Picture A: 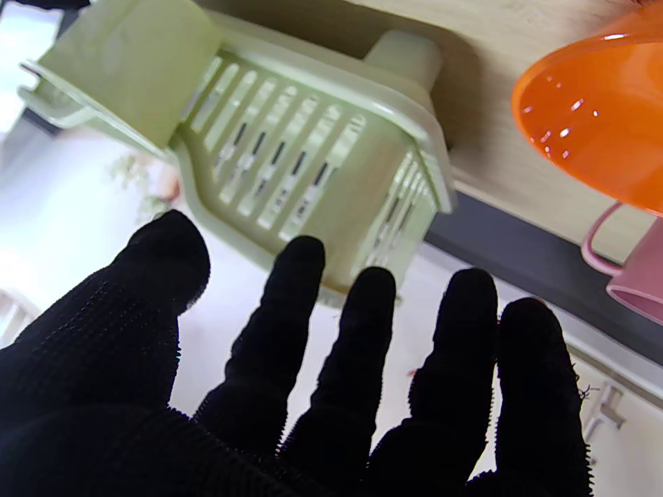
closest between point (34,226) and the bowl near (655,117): bowl near (655,117)
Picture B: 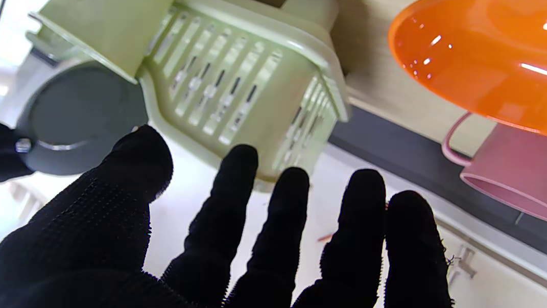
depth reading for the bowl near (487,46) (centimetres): 20.5
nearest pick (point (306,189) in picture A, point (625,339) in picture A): point (306,189) in picture A
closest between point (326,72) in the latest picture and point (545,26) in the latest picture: point (545,26) in the latest picture
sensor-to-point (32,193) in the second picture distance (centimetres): 94.2
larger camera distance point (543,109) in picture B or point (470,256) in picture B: point (470,256) in picture B
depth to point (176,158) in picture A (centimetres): 29.0
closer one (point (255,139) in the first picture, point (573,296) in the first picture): point (255,139) in the first picture
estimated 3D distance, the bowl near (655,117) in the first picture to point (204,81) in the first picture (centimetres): 29.5
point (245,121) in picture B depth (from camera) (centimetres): 25.5
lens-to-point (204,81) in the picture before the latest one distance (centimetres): 30.4
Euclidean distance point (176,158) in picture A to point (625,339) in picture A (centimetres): 60.1
